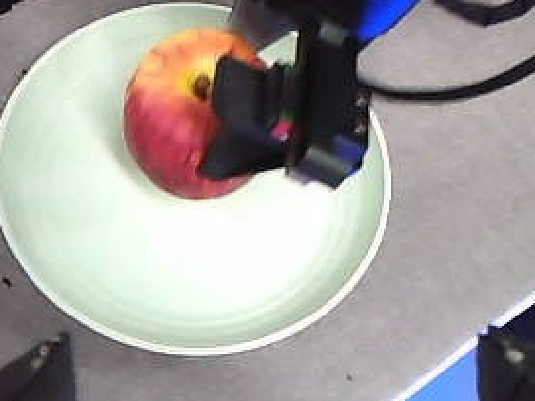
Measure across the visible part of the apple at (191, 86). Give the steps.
Actual span ≈ 8.0 cm
Opposite edges: (177, 193), (199, 27)
Span in pixels = √((199 - 177)² + (193 - 27)²) = 167 px
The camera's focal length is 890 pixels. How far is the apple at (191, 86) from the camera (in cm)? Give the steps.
Distance = focal length · actual span / span in pixels = 890 · 8.0 / 167 = 42.6 cm
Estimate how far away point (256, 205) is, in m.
0.46
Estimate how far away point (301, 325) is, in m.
0.42
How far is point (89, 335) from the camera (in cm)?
42.7
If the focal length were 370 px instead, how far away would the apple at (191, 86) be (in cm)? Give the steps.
Distance = focal length · actual span / span in pixels = 370 · 8.0 / 167 = 17.7 cm
